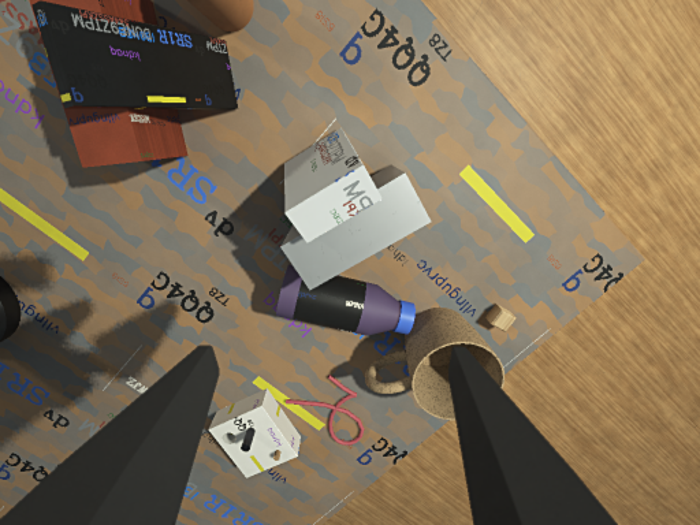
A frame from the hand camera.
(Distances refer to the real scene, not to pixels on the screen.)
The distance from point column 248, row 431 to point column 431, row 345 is 0.210 metres.
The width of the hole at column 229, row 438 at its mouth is 0.014 metres.
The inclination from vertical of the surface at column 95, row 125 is 90°.
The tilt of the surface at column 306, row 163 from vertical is 16°.
